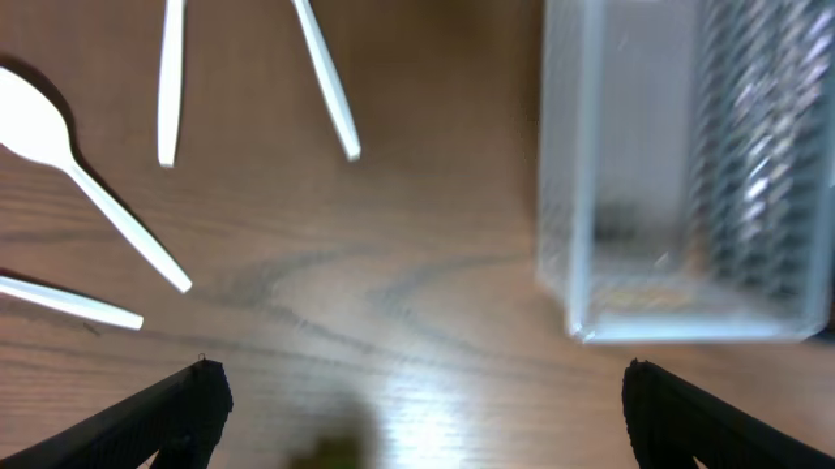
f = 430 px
Query: whats the distance gripper tips -> the white spoon at pixel (33, 125)
Measure in mm.
Result: The white spoon at pixel (33, 125) is 296 mm away.
Query: Along the approach direction, how far must the gripper still advance to reach the white utensil handle at pixel (135, 232) (mm)?
Result: Looks like 170 mm.
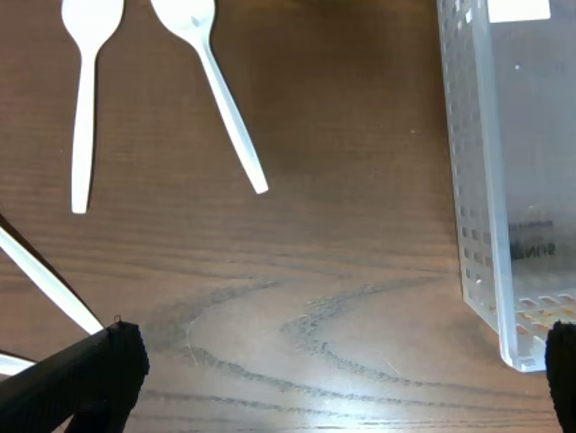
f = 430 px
Query: whats the distance gripper tips -> the white utensil handle at pixel (47, 280)
Measure in mm.
Result: The white utensil handle at pixel (47, 280) is 262 mm away.
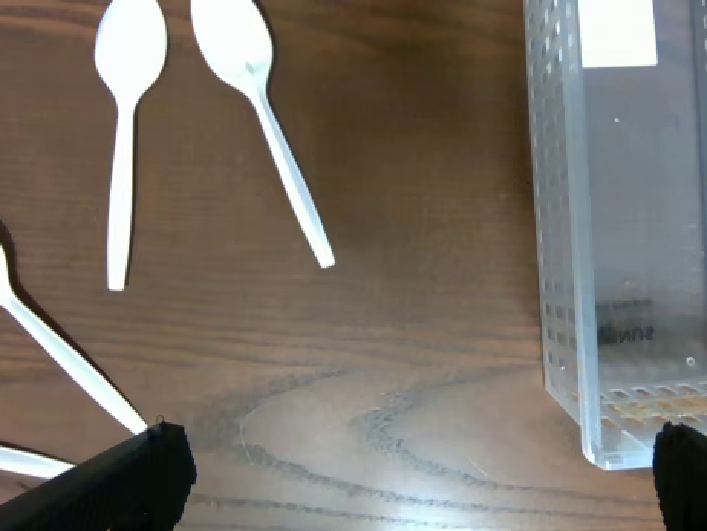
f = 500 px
Query: whats the distance gripper tips -> the white utensil handle at pixel (74, 364)
Measure in mm.
Result: The white utensil handle at pixel (74, 364) is 262 mm away.
